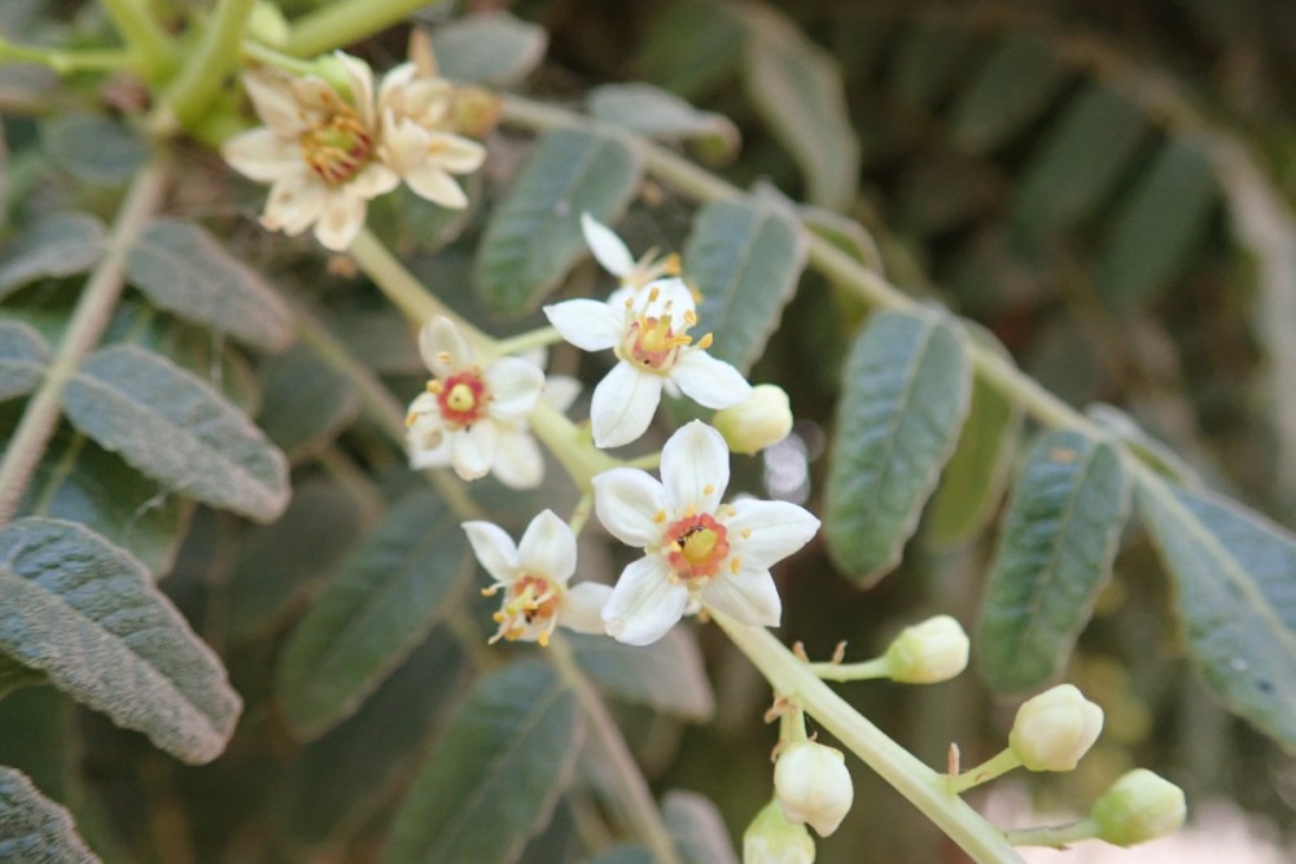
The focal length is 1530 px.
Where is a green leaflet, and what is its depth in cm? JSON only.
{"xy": [892, 435], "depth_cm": 11.5}
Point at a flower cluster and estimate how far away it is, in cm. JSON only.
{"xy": [349, 145], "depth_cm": 10.7}
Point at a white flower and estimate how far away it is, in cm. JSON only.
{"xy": [692, 539], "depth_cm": 9.0}
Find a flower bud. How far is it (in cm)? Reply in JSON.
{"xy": [1055, 729], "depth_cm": 8.7}
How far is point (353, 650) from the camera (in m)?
0.12
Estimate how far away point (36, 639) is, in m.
0.08
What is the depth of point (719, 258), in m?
0.12
